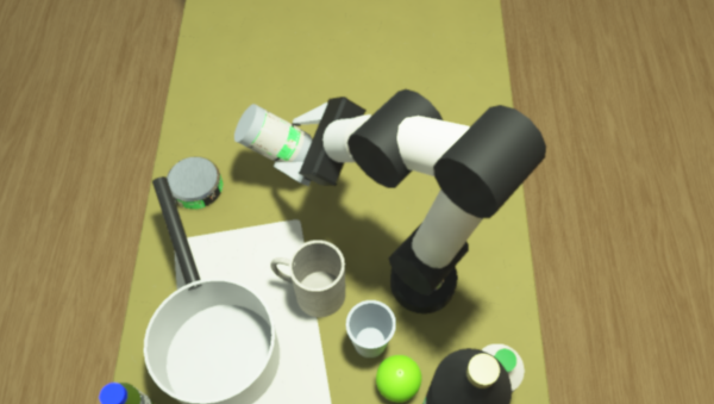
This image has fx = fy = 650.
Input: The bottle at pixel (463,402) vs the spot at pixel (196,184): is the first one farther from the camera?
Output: No.
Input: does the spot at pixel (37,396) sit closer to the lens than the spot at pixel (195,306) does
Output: No.
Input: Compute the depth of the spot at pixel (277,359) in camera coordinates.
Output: From the lens, the spot at pixel (277,359) is about 36.6 in away.
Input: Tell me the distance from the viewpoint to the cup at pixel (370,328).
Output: The estimated depth of the cup at pixel (370,328) from the camera is 38.3 in.
